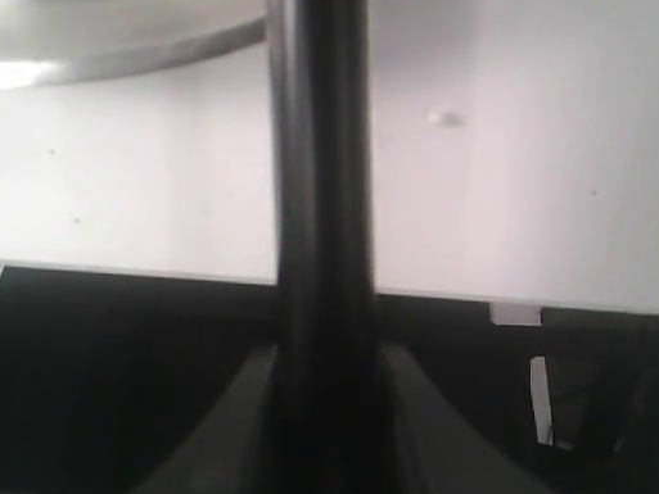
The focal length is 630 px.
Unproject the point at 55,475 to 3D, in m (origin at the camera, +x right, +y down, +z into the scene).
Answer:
(-0.121, 0.101, 0.282)

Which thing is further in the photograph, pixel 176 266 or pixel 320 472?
pixel 176 266

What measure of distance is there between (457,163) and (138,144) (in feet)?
0.195

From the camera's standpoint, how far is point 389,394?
4.13 inches

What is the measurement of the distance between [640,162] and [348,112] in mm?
58

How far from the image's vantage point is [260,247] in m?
0.126

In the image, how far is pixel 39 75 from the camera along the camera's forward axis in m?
0.108

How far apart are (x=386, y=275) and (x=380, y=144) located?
0.027 metres

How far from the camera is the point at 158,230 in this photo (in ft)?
0.407

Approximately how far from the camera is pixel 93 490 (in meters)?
0.281

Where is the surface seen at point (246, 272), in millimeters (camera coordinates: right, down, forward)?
(-17, 5, 128)

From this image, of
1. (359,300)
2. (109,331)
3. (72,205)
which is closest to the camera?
(359,300)

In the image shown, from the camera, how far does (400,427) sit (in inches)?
3.76

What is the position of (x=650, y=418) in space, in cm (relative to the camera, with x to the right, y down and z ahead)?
(13.7, 7.4, 27.7)

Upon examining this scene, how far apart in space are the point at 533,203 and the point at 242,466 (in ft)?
0.239

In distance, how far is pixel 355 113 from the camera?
0.098m

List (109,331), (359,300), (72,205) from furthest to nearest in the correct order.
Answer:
(109,331) > (72,205) > (359,300)

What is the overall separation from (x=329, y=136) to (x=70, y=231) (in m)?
0.060

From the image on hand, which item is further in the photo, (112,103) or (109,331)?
(109,331)

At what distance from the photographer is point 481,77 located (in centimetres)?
11.2

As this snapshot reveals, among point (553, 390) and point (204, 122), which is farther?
point (553, 390)

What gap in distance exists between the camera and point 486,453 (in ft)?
0.276
